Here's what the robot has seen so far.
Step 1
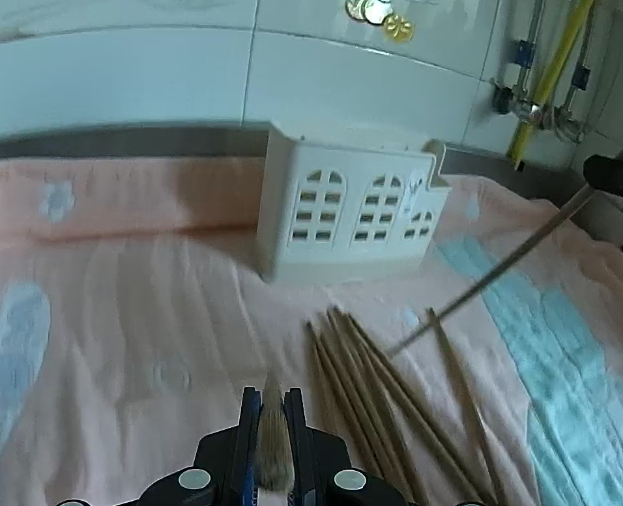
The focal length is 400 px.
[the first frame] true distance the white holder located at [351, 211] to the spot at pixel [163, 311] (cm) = 18.7
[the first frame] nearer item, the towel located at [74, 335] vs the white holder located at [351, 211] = towel
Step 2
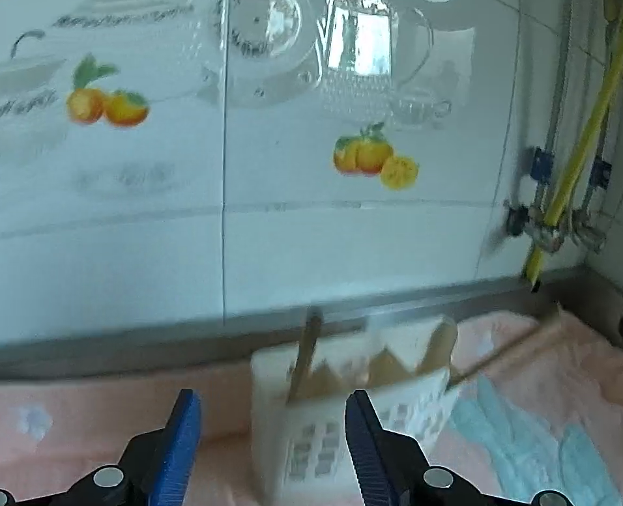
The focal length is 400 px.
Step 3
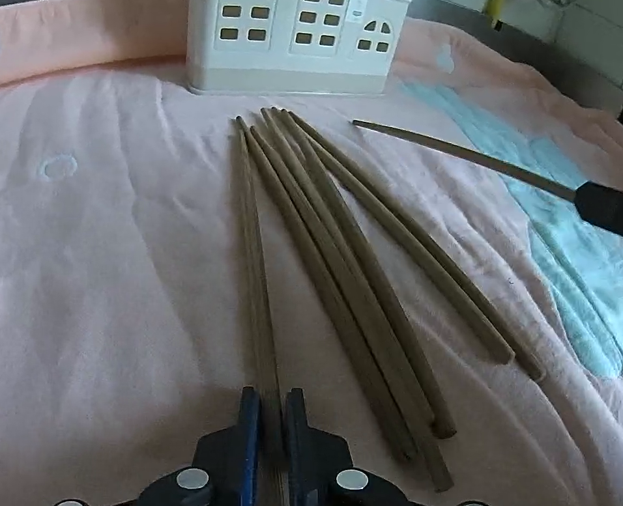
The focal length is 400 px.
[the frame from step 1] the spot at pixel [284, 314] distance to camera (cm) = 34.5
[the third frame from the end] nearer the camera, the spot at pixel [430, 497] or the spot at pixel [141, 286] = spot at pixel [430, 497]
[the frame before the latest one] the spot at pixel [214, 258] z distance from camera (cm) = 35.5
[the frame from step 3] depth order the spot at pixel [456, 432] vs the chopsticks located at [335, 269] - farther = chopsticks located at [335, 269]
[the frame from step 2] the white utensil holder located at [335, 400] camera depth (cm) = 25.9
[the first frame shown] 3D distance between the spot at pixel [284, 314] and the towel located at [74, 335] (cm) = 17.9
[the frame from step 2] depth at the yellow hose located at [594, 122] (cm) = 40.7
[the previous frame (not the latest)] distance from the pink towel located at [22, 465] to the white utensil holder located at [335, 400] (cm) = 32.5
